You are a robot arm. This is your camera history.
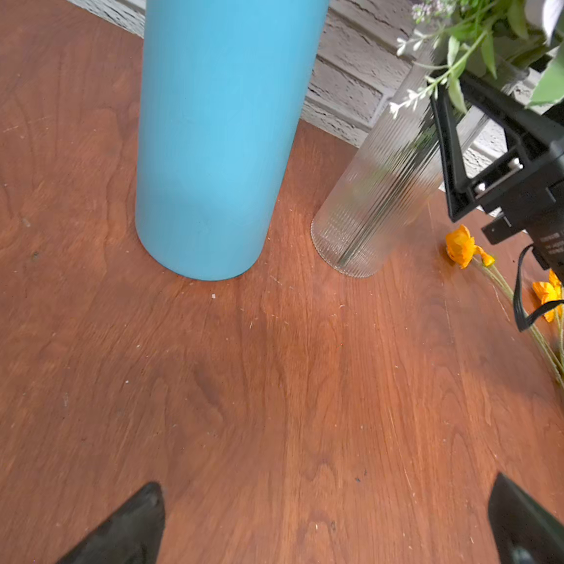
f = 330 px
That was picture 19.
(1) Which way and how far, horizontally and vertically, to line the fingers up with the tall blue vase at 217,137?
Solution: 6.1cm to the left, 8.3cm up.
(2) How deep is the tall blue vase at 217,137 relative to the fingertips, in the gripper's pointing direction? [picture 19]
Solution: 13.6cm.
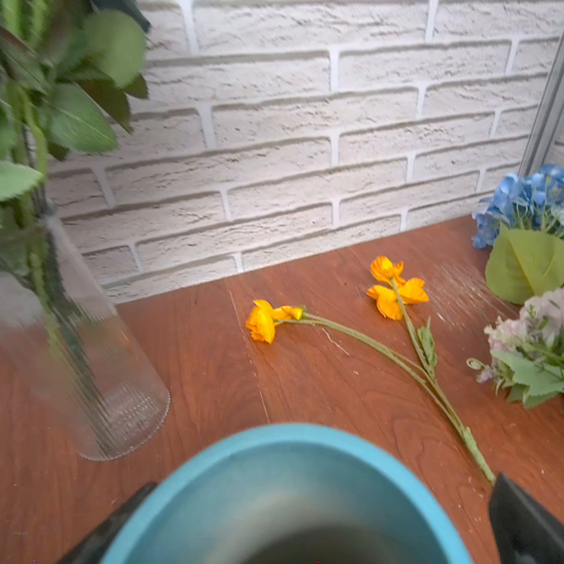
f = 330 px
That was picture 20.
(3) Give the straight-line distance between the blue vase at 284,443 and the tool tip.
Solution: 2.6cm.
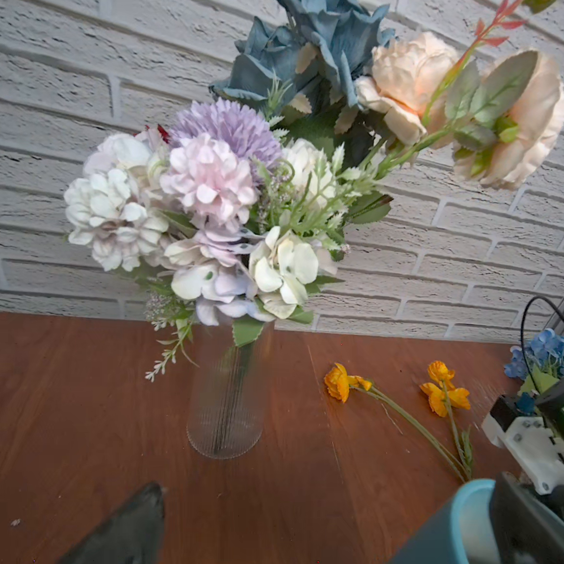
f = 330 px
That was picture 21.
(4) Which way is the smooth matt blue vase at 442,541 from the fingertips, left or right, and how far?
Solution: 5.0cm to the right.
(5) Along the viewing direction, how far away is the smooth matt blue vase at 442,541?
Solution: 14.6cm.
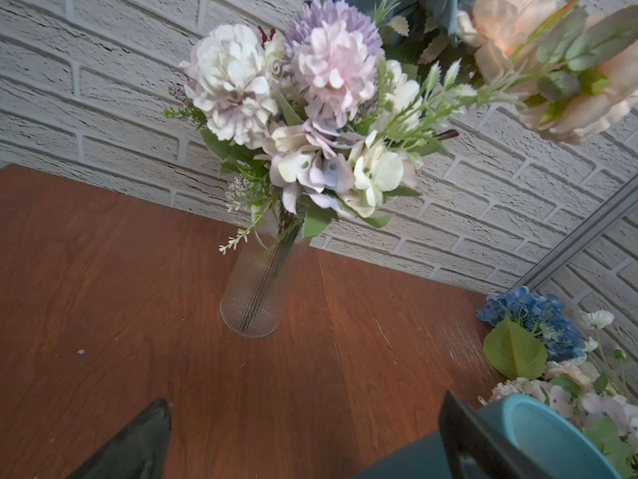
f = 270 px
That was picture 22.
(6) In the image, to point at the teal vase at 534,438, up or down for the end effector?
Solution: Down.
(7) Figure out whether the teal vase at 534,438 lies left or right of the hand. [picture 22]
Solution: Right.
